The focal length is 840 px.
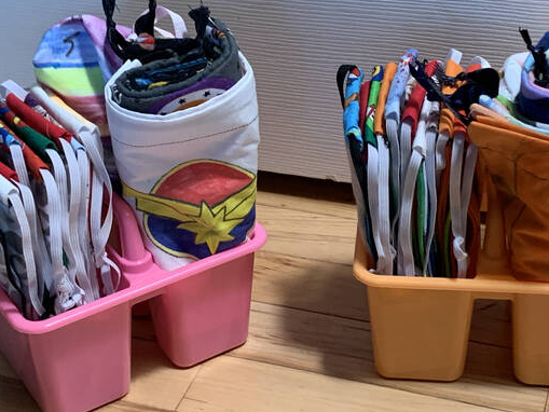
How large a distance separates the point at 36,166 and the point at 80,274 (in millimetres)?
139

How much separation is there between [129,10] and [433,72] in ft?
1.69

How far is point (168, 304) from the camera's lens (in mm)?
1018

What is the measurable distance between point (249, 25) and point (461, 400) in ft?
2.00

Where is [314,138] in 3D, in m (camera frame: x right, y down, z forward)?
(0.06, -0.11, 1.32)

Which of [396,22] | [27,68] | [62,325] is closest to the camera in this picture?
[62,325]

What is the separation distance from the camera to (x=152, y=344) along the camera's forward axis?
1.12 m

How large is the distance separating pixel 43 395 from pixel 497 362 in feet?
1.84

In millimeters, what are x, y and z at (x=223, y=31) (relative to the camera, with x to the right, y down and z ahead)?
(-59, -202, 970)

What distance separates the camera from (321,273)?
1239 millimetres

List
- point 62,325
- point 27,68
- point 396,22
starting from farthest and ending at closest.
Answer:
point 27,68
point 396,22
point 62,325

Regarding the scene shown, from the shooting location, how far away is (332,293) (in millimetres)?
1201

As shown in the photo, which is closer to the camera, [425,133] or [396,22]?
[425,133]

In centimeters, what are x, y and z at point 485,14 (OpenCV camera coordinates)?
(28, -26, 112)

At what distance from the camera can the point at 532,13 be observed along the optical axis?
1106mm

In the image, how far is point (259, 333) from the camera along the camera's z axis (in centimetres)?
113

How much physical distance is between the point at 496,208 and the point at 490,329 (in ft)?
0.79

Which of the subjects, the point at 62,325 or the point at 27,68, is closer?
the point at 62,325

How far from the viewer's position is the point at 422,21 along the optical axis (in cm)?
115

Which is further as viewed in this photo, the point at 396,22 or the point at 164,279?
the point at 396,22

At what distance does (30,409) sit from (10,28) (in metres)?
0.65

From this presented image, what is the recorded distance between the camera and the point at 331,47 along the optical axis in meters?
1.22

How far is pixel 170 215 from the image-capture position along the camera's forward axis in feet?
3.18
